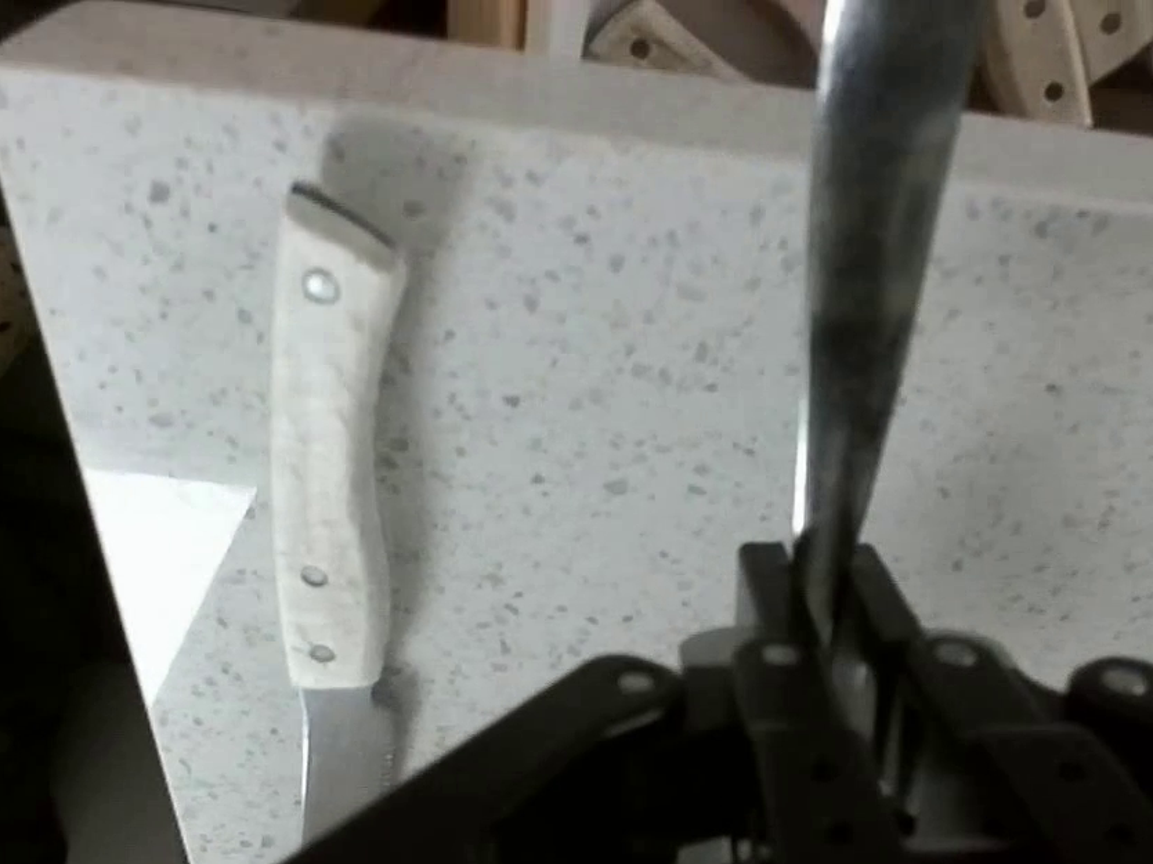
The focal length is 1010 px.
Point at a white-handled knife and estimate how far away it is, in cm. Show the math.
Position in the image: (326, 458)
Endpoints: (270, 511), (381, 514)
Apparent size = sqrt((381 - 270)^2 + (514 - 511)^2) = 111 px
Physical size ≈ 2.1 cm
Depth = focal length * physical size / apparent size = 1010 * 2.1 / 111 = 19.1 cm
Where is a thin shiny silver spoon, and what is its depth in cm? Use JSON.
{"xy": [886, 195], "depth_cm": 12.3}
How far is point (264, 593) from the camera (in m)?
0.231
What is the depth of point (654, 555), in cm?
22.0
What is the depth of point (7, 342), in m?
0.554
